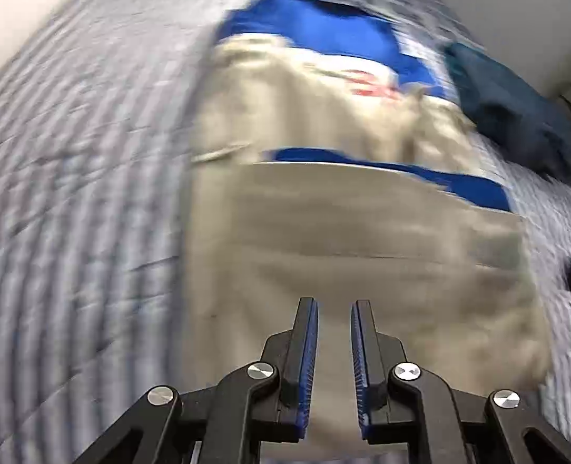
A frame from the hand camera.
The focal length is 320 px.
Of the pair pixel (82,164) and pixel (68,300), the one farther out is pixel (82,164).
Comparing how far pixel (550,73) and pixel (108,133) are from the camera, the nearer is pixel (108,133).
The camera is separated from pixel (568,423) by 0.198 metres.
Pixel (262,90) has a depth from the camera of 0.227 metres.
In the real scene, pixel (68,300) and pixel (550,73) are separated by 2.645 metres, point to point.
